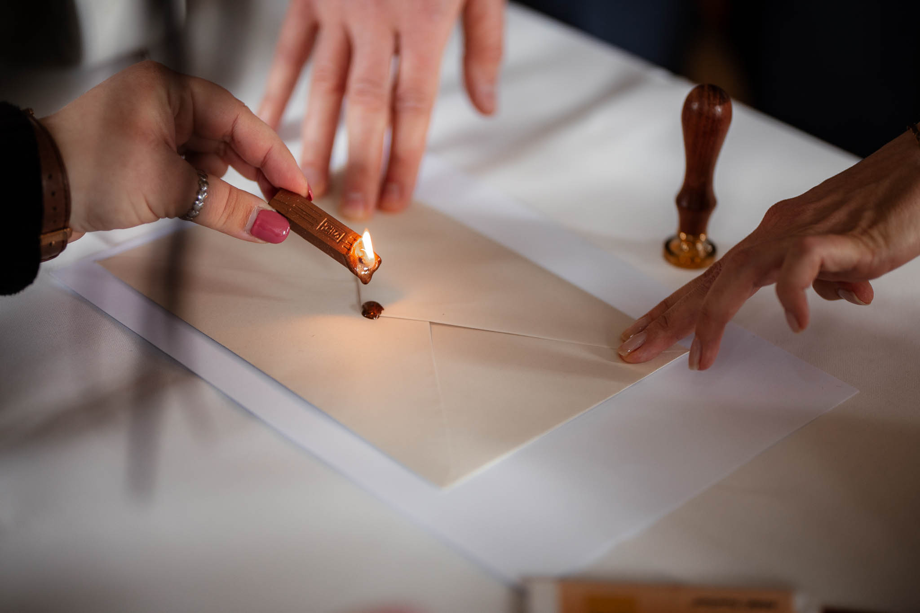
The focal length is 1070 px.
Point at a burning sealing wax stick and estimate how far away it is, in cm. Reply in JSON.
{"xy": [329, 234], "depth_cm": 48.7}
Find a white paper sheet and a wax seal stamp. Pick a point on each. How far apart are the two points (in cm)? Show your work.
White paper sheet: at (563, 464), depth ≈ 44.2 cm
Wax seal stamp: at (699, 174), depth ≈ 53.8 cm
Offset across the image ≈ 15.2 cm
Depth offset = 53.8 − 44.2 = 9.6 cm
Distance = √(offset across the image² + depth offset²) = √(15.2² + 9.6²) = 18.0 cm
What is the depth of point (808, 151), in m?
0.643
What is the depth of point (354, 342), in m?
0.488
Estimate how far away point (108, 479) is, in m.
0.434
